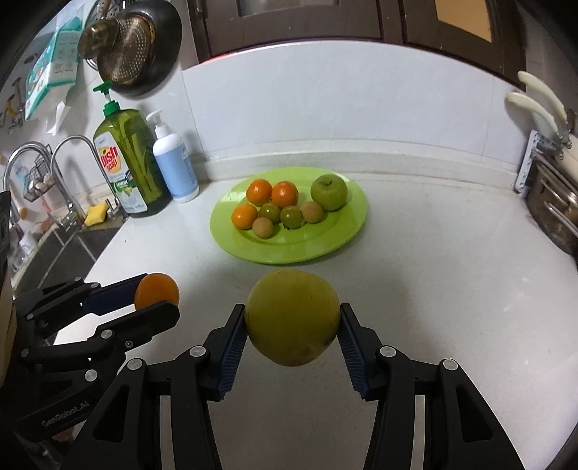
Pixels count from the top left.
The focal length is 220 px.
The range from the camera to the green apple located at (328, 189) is 27.4 cm.
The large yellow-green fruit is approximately 4.5 cm in width.
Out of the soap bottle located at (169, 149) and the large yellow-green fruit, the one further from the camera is the soap bottle.
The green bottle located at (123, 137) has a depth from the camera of 26.5 cm.
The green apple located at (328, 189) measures 4.8 cm across.
